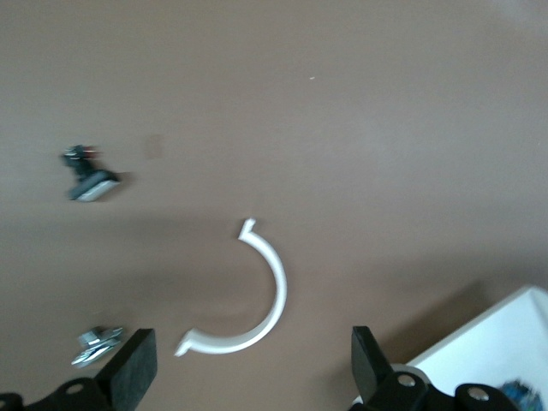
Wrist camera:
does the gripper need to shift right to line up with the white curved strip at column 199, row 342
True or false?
false
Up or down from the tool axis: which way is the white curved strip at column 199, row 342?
down
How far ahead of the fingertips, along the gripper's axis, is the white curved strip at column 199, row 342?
about 0.245 m
